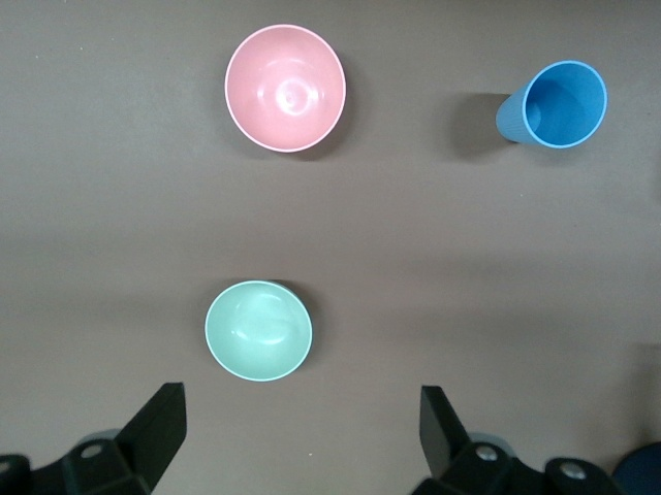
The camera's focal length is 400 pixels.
Q: In the wrist image, what vertical offset does the pink bowl at (285, 87) have from the end effector's pointing axis? Give it in mm.
A: Up: 218 mm.
Q: How far does the green bowl at (258, 327) sit from the gripper fingertips? Give it in mm.
A: 404 mm.
Q: remaining gripper advance to the pink bowl at (285, 87)? Give it in mm.
A: 347 mm.
Q: Is the pink bowl at (285, 87) left or right of the gripper, and by how much? Give it in mm.
A: Left: 43 mm.
